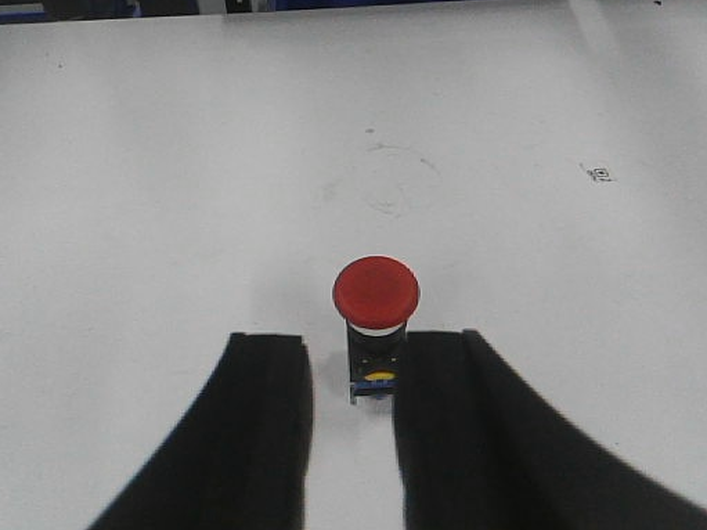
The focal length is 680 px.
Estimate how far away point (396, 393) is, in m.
0.10
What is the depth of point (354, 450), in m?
0.33
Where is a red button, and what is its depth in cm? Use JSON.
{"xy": [377, 289], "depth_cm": 30.3}
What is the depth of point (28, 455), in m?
0.33
